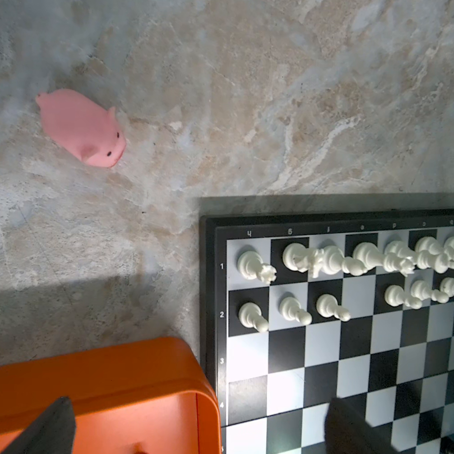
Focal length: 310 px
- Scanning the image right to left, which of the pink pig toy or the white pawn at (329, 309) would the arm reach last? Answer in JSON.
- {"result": "the pink pig toy"}
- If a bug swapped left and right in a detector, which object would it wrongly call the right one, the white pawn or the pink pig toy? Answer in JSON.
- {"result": "the pink pig toy"}
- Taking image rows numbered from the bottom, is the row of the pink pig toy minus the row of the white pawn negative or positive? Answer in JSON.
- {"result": "positive"}
